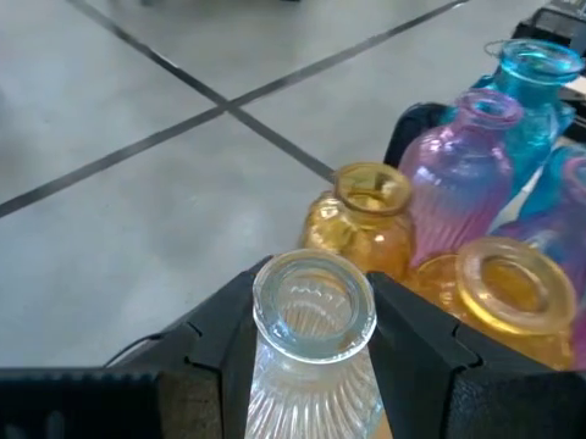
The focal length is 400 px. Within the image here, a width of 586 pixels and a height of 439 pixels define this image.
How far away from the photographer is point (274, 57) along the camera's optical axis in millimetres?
2458

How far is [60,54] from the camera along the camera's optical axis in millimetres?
2276

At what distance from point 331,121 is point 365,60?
764mm

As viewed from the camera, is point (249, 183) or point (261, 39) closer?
point (249, 183)

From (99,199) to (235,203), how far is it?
1.735 ft

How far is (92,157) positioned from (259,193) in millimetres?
754

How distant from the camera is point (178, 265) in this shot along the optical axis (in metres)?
1.346

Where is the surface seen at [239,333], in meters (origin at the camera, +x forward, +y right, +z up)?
(0.071, -0.010, -0.021)

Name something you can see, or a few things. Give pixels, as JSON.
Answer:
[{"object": "clear ribbed vase", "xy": [313, 335]}]

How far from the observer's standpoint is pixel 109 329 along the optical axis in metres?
1.166

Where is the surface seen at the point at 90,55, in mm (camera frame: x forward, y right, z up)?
(2299, -1201, 975)

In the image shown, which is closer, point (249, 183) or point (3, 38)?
point (249, 183)

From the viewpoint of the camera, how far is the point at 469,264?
0.164m

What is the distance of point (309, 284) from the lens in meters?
0.102

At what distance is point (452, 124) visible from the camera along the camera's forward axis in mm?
213

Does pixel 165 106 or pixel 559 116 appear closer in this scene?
pixel 559 116

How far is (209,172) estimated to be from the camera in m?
1.680

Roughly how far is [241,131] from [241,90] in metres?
0.386
